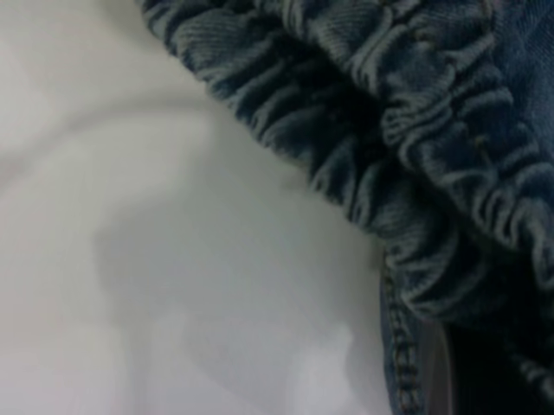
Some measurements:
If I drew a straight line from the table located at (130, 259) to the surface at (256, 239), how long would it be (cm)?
around 3.6 centimeters
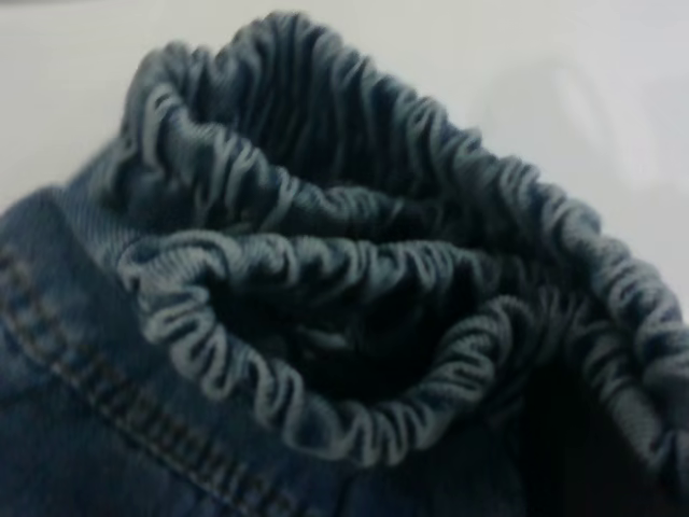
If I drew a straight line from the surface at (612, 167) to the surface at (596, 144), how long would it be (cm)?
around 1.2 centimeters
